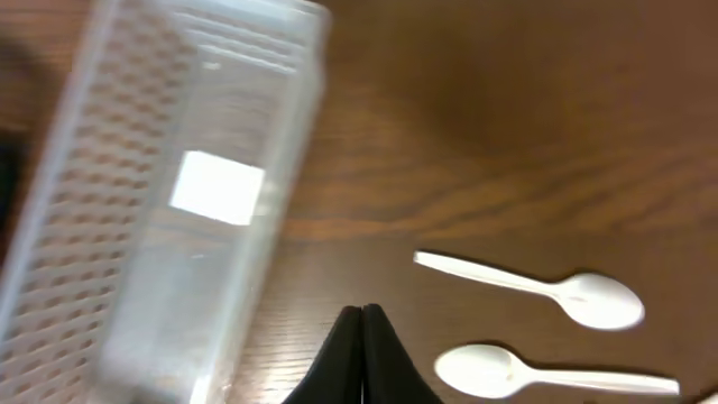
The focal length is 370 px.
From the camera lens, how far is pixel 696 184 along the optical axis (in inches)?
10.57

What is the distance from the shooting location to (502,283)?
0.27m

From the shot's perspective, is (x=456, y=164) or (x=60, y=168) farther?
(x=456, y=164)

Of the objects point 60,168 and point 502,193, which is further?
point 502,193

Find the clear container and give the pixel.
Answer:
(147, 225)

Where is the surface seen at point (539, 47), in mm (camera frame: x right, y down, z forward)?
(142, -118, 279)

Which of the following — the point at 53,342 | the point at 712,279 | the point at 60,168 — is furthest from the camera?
the point at 712,279

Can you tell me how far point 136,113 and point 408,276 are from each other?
225mm

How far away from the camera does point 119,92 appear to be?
227mm

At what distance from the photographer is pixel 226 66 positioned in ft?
0.95

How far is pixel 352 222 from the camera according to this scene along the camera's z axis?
0.916 feet

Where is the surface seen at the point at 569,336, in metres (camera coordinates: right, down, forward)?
(0.158, 0.101, 0.267)

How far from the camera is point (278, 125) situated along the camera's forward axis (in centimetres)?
28.6

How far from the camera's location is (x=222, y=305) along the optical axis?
28.0 cm

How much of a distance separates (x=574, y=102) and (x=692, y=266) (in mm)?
148

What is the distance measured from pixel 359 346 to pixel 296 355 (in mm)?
229

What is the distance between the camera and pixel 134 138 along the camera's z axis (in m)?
0.25

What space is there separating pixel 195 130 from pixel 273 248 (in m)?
0.11
